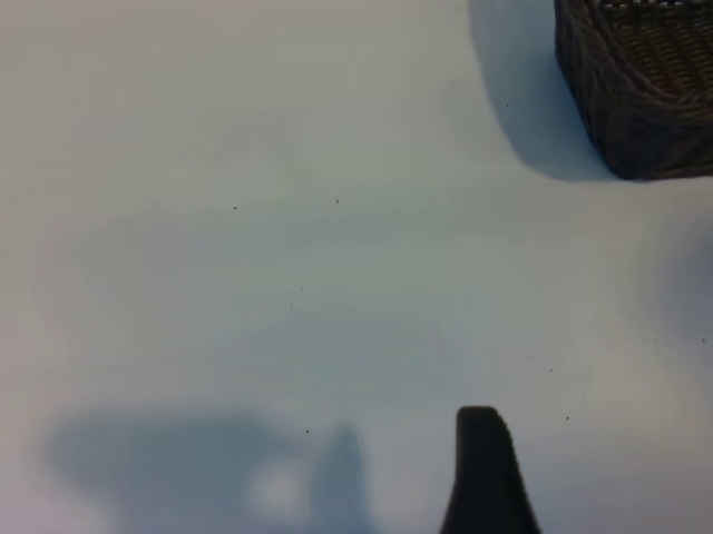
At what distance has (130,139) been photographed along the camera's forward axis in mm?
364

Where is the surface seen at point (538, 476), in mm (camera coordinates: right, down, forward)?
(80, 103, 265)

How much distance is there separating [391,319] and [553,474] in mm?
105

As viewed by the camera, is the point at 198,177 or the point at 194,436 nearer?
the point at 194,436

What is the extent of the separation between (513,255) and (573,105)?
0.412 feet

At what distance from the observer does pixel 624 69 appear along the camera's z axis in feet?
1.00

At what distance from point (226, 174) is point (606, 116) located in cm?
22.5

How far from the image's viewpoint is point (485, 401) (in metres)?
0.28

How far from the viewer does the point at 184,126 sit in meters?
0.37

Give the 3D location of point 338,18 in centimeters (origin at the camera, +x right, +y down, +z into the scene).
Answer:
(-1.9, -17.1, 42.3)

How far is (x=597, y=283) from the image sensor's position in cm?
31.5

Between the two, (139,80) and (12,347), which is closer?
(12,347)

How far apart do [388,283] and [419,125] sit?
0.12m

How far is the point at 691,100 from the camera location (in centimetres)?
28.6

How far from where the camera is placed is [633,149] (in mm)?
326

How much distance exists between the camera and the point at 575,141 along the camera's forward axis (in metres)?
0.36

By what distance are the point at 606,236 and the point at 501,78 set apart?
5.25 inches

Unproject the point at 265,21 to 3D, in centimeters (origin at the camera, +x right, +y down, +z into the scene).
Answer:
(-7.1, -16.8, 42.0)

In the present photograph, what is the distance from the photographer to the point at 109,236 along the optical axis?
32.8 centimetres

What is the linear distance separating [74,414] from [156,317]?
0.192 ft
